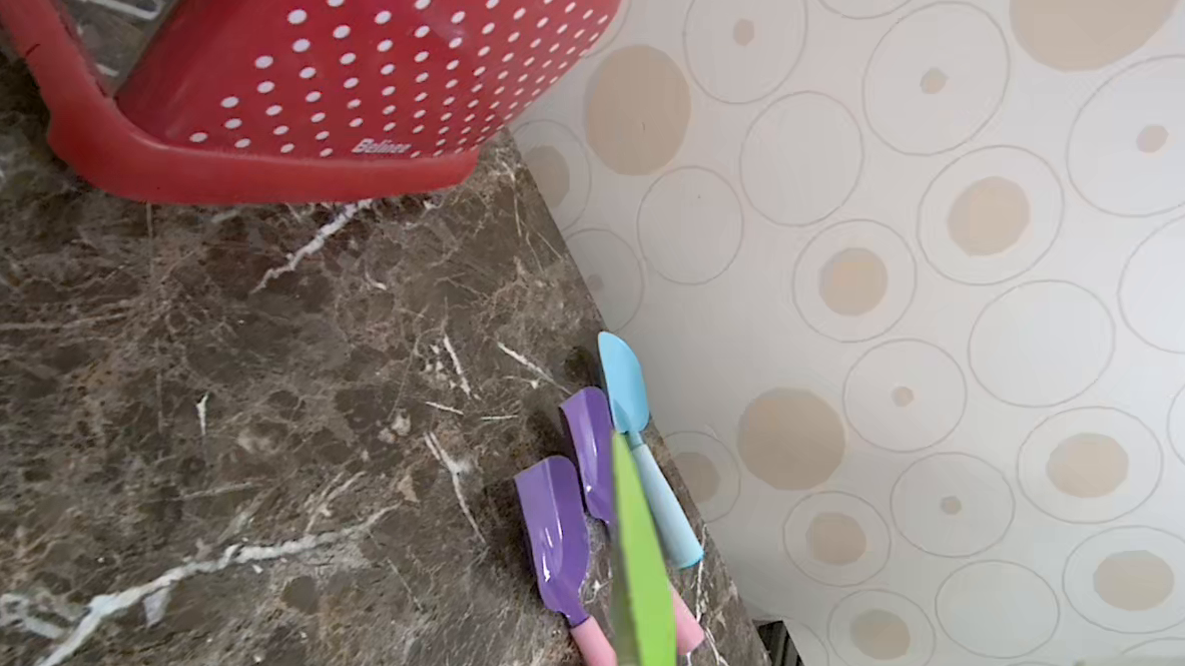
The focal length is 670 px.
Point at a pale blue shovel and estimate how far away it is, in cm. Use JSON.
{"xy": [681, 545], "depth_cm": 56.0}
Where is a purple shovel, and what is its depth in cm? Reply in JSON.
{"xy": [588, 408], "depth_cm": 50.6}
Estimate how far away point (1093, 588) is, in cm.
63.0
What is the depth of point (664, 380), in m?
0.717
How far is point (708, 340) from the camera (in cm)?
68.6
